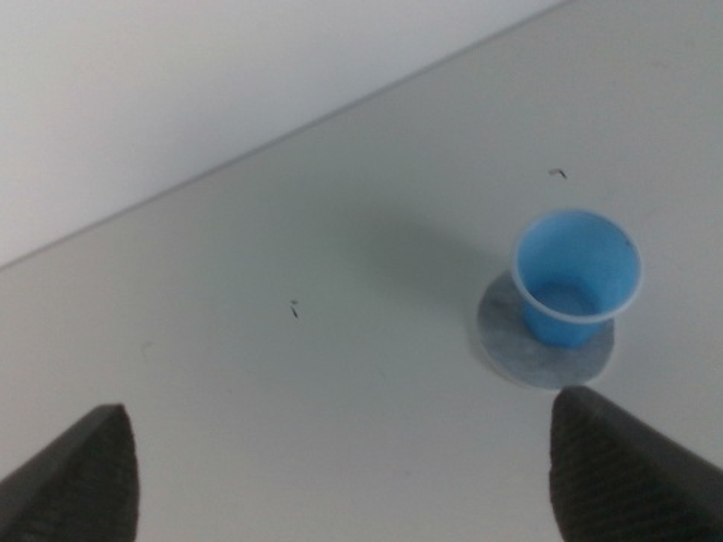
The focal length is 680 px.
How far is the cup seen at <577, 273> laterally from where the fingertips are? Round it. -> It comes to 16 centimetres to the right.
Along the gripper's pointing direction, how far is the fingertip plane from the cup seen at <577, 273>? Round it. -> About 33 centimetres.
